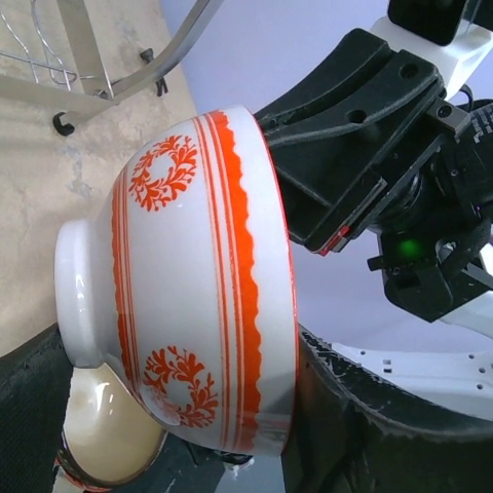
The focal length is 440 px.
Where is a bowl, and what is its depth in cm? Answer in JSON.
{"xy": [174, 272], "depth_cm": 9.9}
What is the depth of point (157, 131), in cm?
61.4
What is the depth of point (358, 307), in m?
0.766
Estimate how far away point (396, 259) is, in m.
0.305
